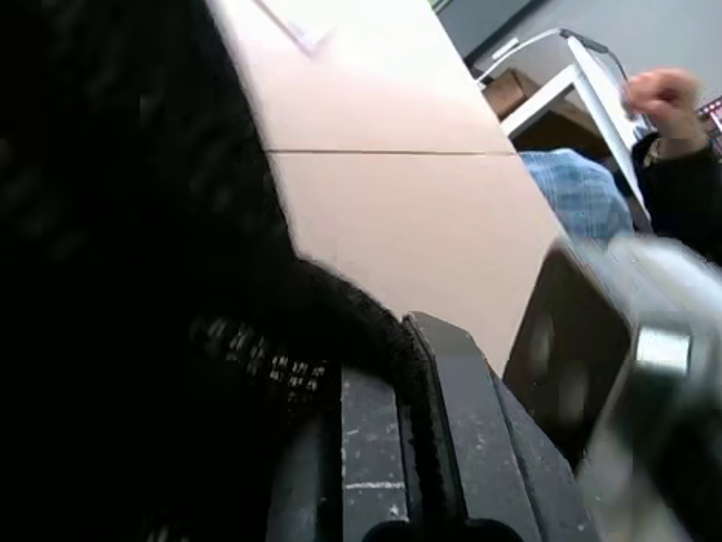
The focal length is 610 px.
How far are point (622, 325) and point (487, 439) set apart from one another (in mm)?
54

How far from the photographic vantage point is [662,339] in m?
0.103

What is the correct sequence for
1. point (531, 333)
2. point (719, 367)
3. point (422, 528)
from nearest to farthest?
point (422, 528) < point (719, 367) < point (531, 333)

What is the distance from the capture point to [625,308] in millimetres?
109

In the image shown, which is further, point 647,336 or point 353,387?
point 647,336

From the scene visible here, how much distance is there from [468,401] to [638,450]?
55 mm

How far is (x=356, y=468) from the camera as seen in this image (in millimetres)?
61

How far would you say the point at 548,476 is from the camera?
6.4cm

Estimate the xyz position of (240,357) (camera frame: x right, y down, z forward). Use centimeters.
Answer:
(-1.6, 1.2, 8.0)

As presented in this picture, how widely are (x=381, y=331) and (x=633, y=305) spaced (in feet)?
0.185

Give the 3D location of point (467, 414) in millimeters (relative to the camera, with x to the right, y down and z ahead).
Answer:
(12, 16, 67)

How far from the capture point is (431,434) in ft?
0.215

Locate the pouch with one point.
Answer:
(46,271)

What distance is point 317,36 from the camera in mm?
466

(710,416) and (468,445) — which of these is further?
(710,416)

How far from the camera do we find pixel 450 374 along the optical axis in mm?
72

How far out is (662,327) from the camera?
0.104 m

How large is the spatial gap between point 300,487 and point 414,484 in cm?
1.2
